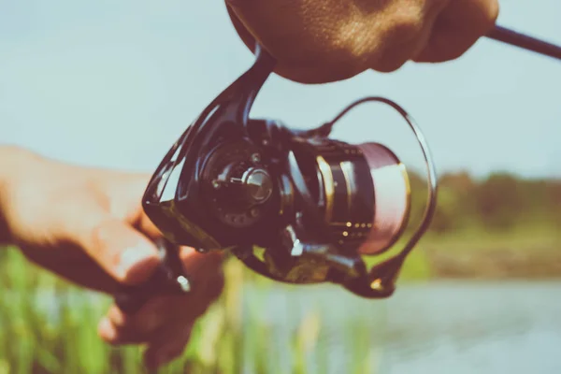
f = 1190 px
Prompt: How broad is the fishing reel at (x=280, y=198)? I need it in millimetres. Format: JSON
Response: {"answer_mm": 95}

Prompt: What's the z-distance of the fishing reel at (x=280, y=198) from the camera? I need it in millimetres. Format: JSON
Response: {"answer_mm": 517}

